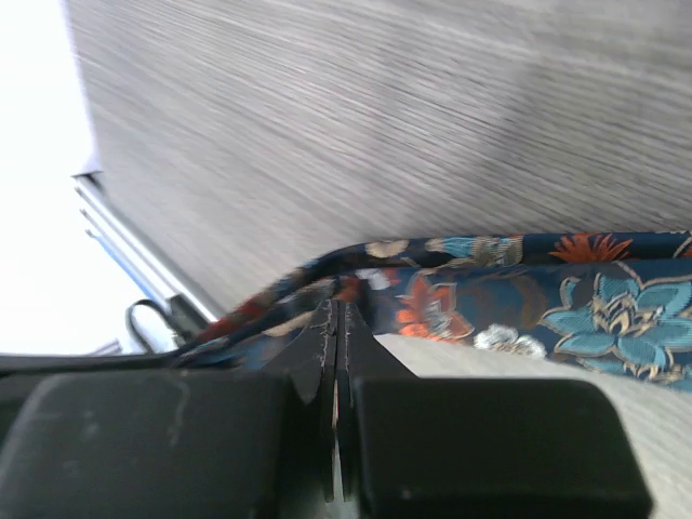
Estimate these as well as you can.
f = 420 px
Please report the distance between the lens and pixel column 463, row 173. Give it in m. 0.144
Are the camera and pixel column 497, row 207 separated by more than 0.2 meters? Nope
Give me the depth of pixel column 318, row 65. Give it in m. 0.170
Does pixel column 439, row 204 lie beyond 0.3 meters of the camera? Nope
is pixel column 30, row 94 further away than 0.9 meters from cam Nope
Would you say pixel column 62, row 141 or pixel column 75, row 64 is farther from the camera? pixel column 62, row 141
